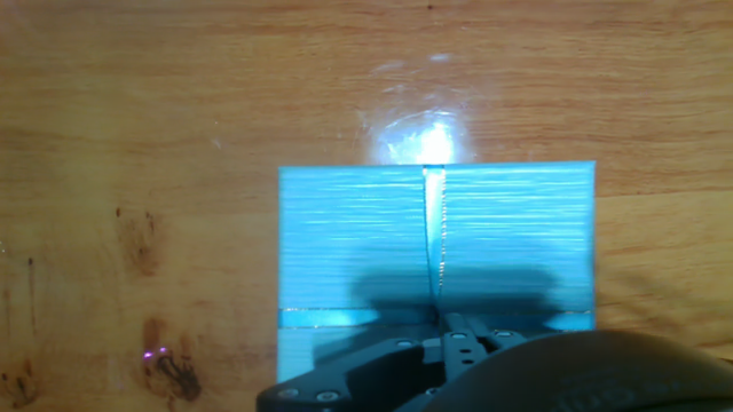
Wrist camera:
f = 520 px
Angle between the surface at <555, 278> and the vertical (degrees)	89
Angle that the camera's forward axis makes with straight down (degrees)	4
